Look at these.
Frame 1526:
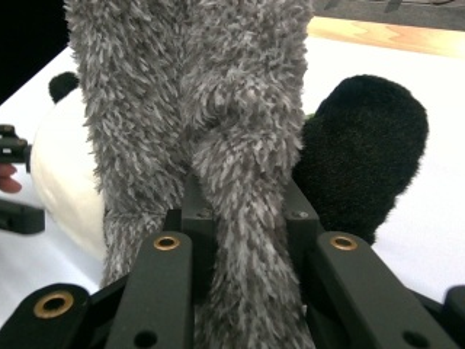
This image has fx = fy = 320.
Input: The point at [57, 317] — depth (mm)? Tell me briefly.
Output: That's 51 mm.
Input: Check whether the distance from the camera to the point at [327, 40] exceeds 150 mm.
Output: yep
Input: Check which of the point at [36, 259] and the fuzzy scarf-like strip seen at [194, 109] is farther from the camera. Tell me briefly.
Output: The point at [36, 259] lies farther out.
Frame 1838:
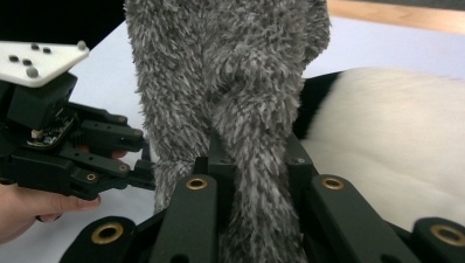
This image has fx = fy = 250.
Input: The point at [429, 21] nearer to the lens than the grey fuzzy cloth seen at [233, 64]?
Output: nope
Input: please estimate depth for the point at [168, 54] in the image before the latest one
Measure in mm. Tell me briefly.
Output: Roughly 92 mm from the viewpoint.
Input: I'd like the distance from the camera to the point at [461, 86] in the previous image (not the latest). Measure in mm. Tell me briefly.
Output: 288 mm or so.
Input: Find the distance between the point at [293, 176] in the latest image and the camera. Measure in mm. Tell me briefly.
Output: The camera is 76 mm from the point at [293, 176] in the latest image.
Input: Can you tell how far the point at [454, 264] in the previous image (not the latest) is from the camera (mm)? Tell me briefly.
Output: Roughly 214 mm from the viewpoint.
